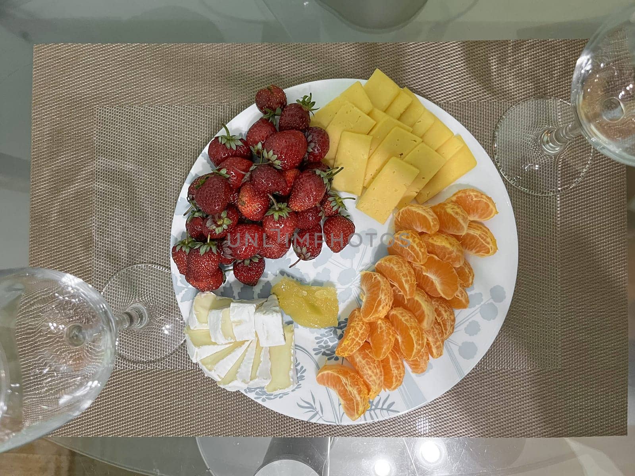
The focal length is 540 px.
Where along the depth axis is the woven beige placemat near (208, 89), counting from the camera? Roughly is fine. 43 centimeters
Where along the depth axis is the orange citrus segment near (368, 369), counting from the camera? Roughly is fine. 39 centimeters
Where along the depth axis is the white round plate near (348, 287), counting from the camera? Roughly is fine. 41 centimeters
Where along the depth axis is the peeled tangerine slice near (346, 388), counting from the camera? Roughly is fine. 39 centimeters
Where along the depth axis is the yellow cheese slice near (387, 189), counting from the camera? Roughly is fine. 40 centimeters
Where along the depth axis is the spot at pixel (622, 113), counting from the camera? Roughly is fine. 32 centimeters
